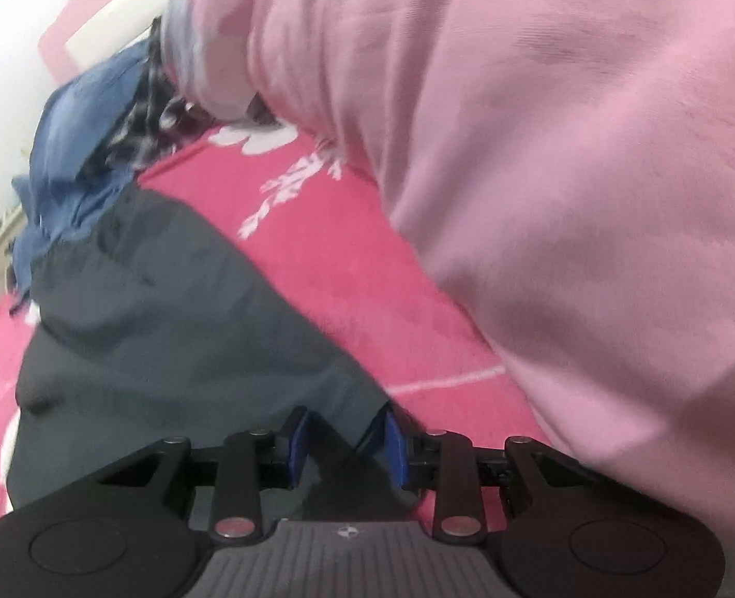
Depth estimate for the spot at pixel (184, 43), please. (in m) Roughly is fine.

Its depth is about 0.30 m.

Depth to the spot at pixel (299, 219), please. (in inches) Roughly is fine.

It's 11 in away.

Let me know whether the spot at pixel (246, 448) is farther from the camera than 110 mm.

no

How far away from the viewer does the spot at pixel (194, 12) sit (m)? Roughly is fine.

Maybe 0.26 m.

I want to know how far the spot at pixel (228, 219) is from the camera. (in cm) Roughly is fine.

It's 32 cm away.

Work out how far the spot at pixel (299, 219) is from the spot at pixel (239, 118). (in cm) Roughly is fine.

They're about 26 cm apart.

